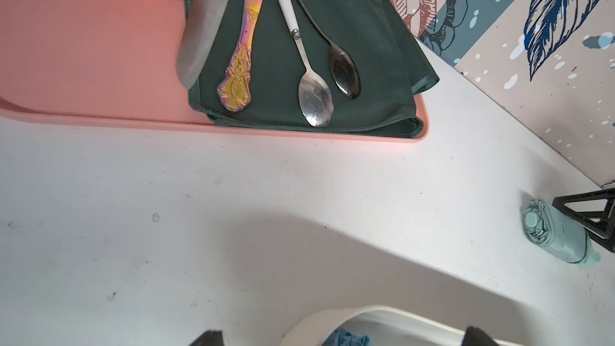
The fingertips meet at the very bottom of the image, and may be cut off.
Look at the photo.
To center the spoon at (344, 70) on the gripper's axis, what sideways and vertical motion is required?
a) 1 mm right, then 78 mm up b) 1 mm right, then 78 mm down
a)
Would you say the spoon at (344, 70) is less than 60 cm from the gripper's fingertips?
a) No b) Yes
b)
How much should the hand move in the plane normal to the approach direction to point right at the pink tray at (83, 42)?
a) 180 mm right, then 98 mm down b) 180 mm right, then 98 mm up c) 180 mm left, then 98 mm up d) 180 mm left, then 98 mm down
c)
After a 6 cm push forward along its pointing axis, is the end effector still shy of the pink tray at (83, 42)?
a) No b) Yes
b)
